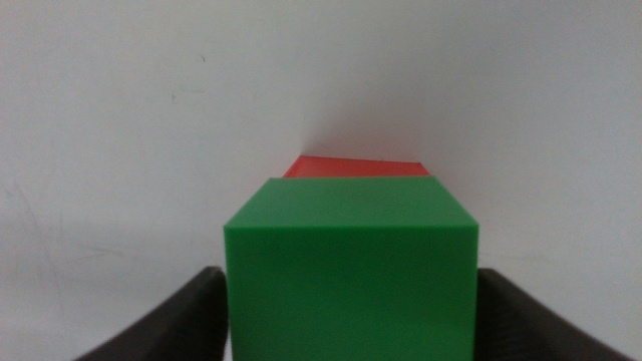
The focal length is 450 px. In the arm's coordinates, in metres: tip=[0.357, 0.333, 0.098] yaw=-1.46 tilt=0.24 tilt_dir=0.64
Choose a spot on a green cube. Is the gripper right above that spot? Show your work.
Green cube: pixel (351, 276)
Spot straight below the gripper: (346, 300)
Error right in the image ≈ 0.002 m
Error up in the image ≈ 0.015 m
Image right, in the arm's axes = (cos(yaw), sin(yaw)) = (cos(-1.46), sin(-1.46)) = (0.111, -0.994)
Image up, in the arm's axes = (-sin(yaw), cos(yaw)) = (0.994, 0.111)
Move = error right × image right + error up × image up = 0.002 × (0.111, -0.994) + 0.015 × (0.994, 0.111) = (0.015, 0.000) m
Goal = tip + move = (0.357, 0.333) + (0.015, 0.000) = (0.372, 0.333) m
Distance to move = √(0.015² + 0.000²) = 0.015 m
Lined up (within 0.02 m)? 0.015 < 0.02, so yes
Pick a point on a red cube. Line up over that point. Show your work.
Red cube: pixel (356, 167)
Spot straight below the gripper: (346, 300)
Error right in the image ≈ -0.001 m
Error up in the image ≈ 0.027 m
Image right, in the arm's axes = (cos(yaw), sin(yaw)) = (cos(-1.46), sin(-1.46)) = (0.111, -0.994)
Image up, in the arm's axes = (-sin(yaw), cos(yaw)) = (0.994, 0.111)
Move = error right × image right + error up × image up = -0.001 × (0.111, -0.994) + 0.027 × (0.994, 0.111) = (0.027, 0.004) m
Goal = tip + move = (0.357, 0.333) + (0.027, 0.004) = (0.384, 0.337) m
Distance to move = √(0.027² + 0.004²) = 0.027 m
Lined up already (within 0.02 m)? 0.027 ≥ 0.02, so no
